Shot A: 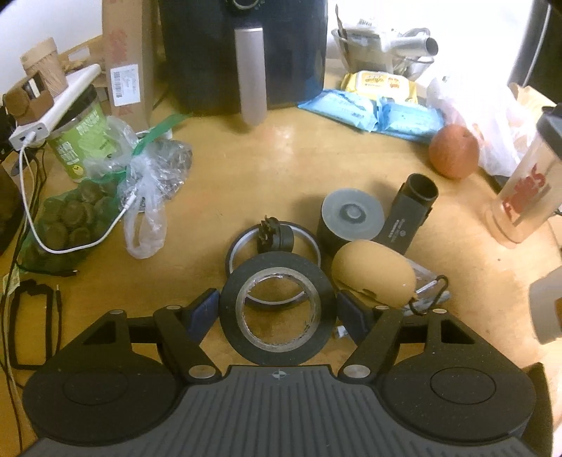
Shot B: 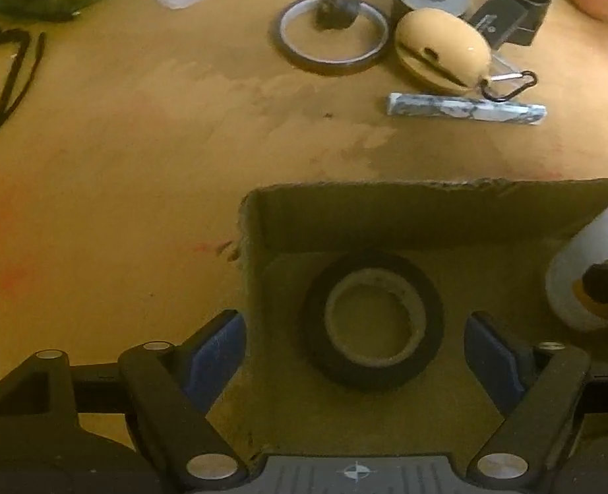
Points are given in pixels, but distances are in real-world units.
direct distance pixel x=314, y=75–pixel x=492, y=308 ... 202mm
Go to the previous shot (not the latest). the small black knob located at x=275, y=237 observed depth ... 220mm
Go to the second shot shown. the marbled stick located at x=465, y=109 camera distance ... 317mm
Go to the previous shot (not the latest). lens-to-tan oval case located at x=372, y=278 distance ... 179mm
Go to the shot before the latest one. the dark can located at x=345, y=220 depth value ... 220mm
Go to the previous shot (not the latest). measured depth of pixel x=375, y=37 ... 324mm
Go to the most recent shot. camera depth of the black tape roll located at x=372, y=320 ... 262mm
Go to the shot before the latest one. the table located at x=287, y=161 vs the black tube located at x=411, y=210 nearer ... the black tube
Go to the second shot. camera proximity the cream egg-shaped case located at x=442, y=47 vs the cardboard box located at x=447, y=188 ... the cardboard box
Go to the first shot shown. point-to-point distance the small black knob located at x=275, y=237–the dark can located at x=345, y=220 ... 62mm
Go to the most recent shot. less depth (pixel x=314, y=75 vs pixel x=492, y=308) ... pixel x=492, y=308
